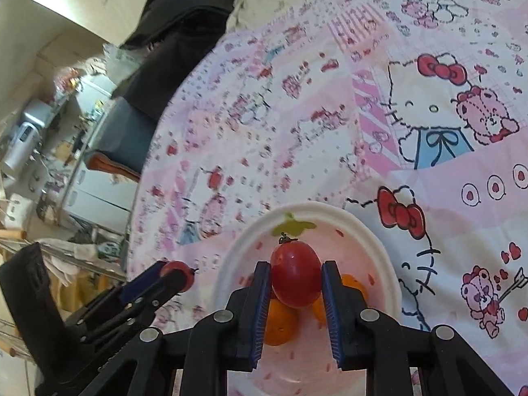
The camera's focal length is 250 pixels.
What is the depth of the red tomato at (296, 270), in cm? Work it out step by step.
Physical size ~ 3.9 cm
Opposite edges: (296, 239), (296, 308)
Size in pixels = 308 - 239 = 69 px
Distance from the camera = focal length * physical size / size in pixels = 250 * 3.9 / 69 = 14.1 cm
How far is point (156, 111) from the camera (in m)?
0.53
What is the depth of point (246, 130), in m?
0.36
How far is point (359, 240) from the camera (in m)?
0.19
